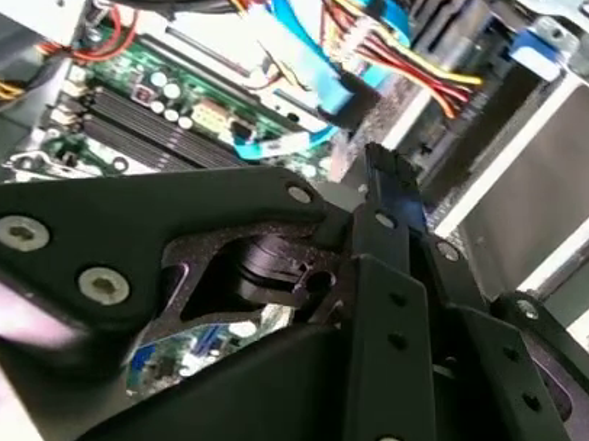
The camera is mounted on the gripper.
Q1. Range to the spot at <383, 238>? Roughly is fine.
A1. 12 centimetres

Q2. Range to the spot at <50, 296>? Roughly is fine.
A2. 7 centimetres

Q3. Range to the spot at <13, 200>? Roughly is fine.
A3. 8 centimetres

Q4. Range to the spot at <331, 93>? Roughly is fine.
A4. 15 centimetres

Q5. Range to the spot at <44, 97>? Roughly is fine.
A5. 37 centimetres

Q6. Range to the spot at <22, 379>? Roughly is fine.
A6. 7 centimetres

